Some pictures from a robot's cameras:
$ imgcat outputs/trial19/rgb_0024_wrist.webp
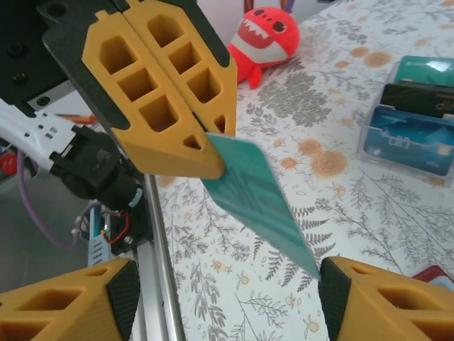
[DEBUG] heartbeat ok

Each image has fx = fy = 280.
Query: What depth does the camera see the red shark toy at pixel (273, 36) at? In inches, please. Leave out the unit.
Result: 19.5
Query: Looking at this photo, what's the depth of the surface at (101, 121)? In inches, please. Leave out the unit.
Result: 3.8
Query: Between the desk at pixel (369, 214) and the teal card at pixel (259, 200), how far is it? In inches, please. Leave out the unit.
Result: 10.7
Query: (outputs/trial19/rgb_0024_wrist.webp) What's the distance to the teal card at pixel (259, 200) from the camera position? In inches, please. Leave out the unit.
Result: 3.8
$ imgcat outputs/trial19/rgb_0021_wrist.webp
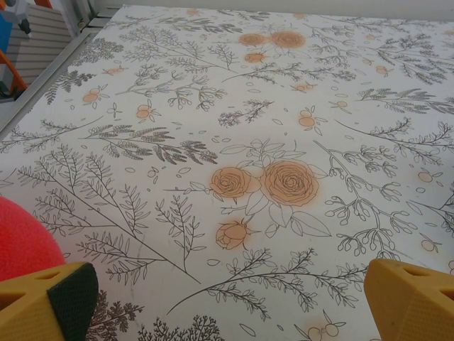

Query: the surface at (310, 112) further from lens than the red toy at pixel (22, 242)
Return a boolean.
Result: True
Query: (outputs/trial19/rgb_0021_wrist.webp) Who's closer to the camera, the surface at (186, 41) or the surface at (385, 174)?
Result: surface at (385, 174)
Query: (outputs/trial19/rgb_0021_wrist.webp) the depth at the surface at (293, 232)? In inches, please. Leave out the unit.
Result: 6.8
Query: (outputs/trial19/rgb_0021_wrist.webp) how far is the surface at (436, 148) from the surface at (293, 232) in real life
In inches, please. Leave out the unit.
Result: 5.5
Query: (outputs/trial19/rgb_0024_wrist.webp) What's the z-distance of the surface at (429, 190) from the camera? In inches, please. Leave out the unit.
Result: 12.2
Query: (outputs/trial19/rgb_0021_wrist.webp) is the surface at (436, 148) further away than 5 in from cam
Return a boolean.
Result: True
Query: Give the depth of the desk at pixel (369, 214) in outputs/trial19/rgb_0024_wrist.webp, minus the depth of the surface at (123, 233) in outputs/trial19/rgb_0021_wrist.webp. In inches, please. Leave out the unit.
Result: 5.8
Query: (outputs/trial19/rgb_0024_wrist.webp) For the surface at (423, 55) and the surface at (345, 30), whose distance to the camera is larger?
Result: surface at (345, 30)
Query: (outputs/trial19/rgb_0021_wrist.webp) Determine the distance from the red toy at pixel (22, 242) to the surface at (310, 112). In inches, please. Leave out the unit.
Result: 8.6
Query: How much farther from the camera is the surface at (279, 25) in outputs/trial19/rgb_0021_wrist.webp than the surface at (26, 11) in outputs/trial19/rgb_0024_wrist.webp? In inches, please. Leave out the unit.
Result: 9.8
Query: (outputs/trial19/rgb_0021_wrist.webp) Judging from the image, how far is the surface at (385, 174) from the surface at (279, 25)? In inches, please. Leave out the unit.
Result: 9.3
